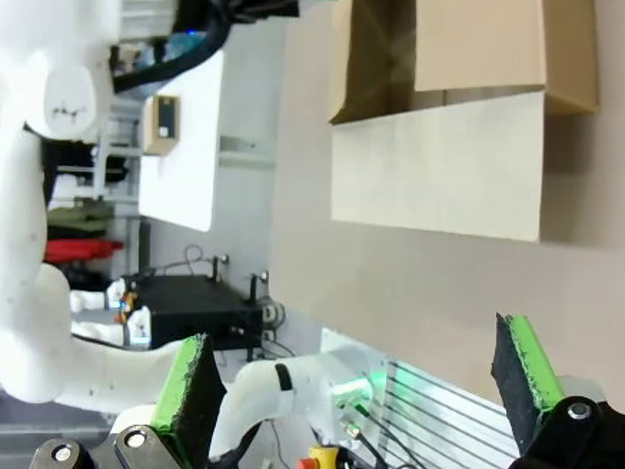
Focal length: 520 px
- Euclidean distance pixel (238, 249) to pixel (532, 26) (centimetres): 298.8
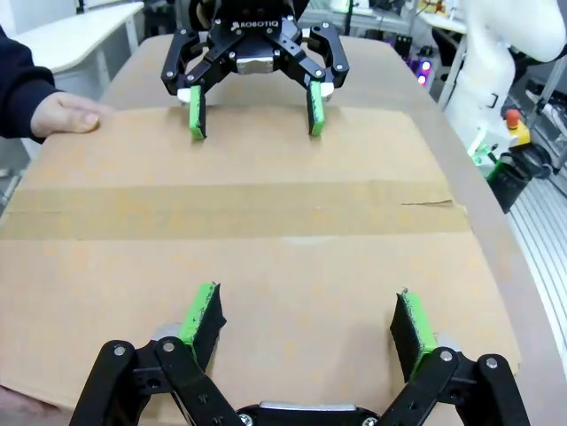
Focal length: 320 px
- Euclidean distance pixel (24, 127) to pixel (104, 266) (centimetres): 21.8
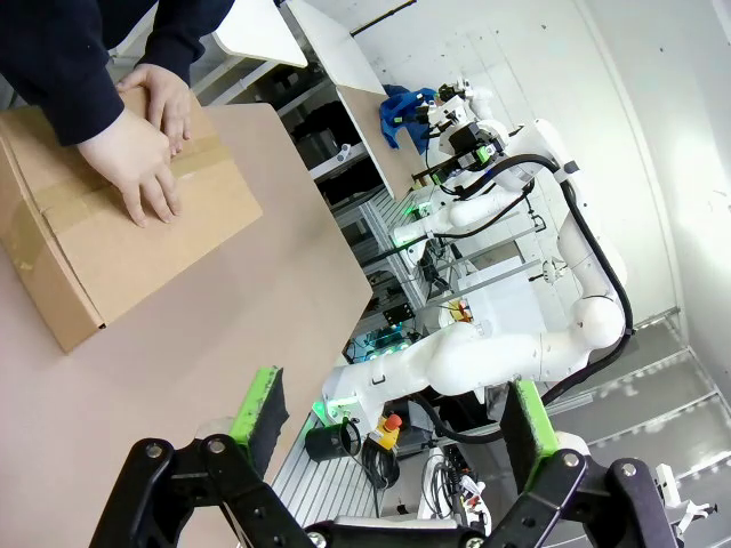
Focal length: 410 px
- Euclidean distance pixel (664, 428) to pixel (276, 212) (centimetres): 298.7
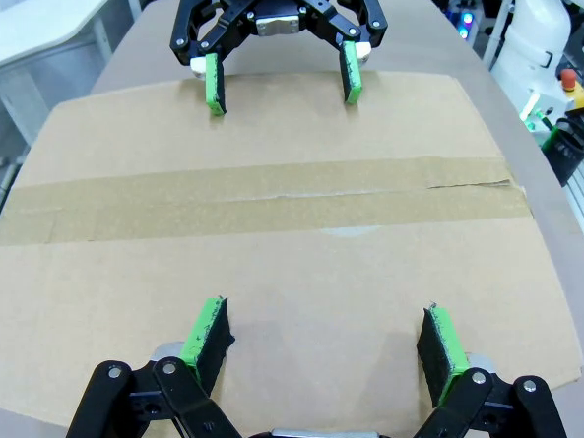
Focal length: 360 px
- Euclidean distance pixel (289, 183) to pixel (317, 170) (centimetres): 1.9
